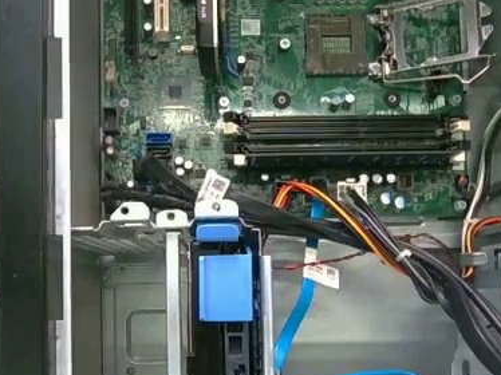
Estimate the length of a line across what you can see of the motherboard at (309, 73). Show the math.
True span ~ 23.3 cm
Opposite edges: (104, 71), (461, 76)
Span in the image = sqrt((461 - 104)**2 + (76 - 71)**2) = 357 px
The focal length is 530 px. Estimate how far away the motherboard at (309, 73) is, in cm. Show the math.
Distance = focal length * true span / span in the image = 530 * 23.3 / 357 = 34.6 cm
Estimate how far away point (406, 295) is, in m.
0.372
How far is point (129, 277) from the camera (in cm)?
36.3
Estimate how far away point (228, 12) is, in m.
0.362
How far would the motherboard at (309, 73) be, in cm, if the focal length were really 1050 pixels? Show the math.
Distance = focal length * true span / span in the image = 1050 * 23.3 / 357 = 68.5 cm
